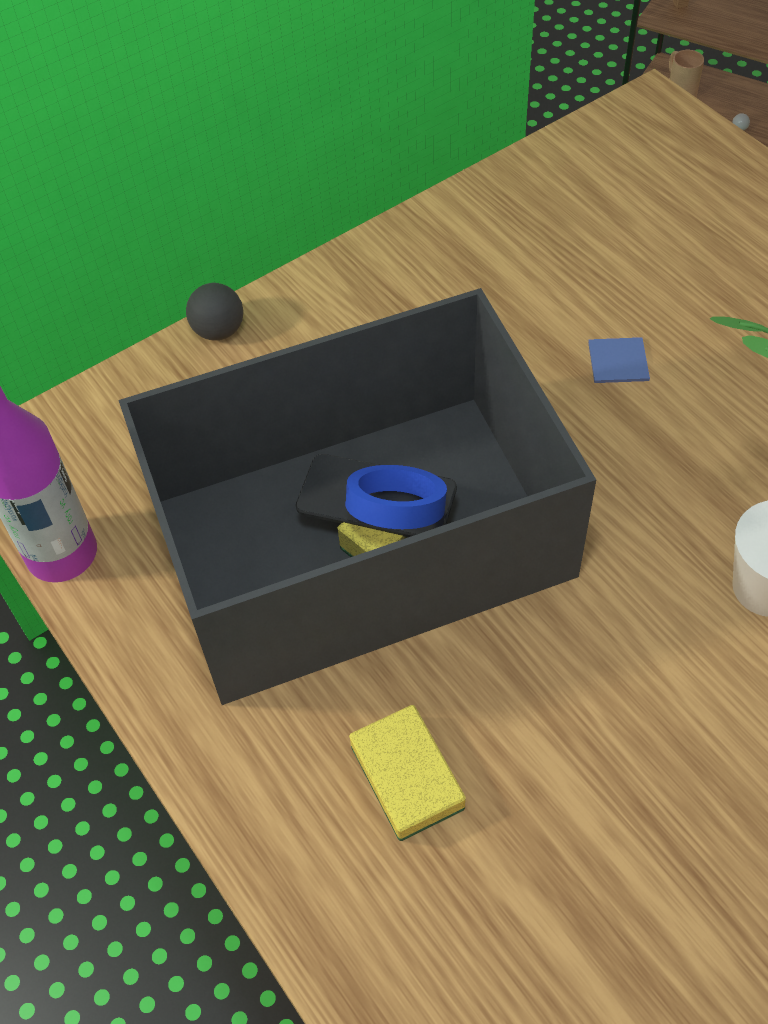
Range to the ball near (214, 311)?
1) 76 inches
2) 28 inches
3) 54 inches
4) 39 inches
3) 54 inches
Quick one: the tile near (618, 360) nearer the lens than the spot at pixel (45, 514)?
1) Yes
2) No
2) No
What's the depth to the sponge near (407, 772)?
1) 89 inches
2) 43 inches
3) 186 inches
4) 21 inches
2) 43 inches
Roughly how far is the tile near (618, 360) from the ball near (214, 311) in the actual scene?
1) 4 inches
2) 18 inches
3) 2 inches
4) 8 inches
2) 18 inches
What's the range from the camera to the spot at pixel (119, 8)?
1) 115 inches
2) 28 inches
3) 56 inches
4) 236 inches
3) 56 inches
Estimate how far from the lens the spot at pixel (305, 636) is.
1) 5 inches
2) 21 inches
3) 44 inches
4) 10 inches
3) 44 inches
